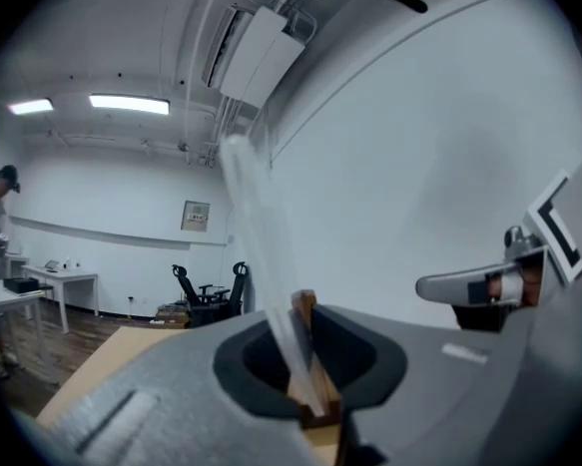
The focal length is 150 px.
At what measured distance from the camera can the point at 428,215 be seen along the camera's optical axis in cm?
33.9

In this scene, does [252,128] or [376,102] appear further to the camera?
[252,128]

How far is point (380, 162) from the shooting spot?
1.582 feet

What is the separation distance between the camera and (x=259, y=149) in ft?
5.970

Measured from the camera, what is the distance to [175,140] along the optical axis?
1.986 metres

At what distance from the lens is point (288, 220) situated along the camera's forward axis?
1029 mm

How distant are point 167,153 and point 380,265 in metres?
3.496

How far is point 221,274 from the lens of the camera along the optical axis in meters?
2.560

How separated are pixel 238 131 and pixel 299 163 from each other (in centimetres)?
183.7

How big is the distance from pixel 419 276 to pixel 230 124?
258.3 cm

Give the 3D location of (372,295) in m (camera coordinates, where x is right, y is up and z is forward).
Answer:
(0.283, -0.221, 0.461)

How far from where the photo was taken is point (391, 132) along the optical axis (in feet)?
1.433

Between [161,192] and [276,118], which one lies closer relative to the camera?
[276,118]

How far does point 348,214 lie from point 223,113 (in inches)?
85.90

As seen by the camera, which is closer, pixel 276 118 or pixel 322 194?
pixel 322 194

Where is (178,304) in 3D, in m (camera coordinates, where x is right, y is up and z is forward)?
(-1.787, -1.134, 1.948)

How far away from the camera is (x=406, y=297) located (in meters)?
0.363

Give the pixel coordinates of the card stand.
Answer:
(310, 378)
